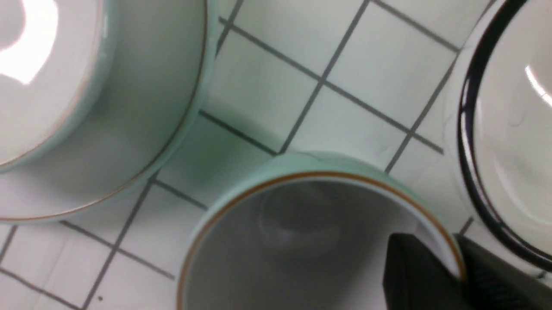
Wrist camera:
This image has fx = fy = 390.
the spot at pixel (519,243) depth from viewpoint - 13.8 centimeters
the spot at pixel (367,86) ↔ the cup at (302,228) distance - 7.2 centimeters
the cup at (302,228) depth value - 17.9 centimeters
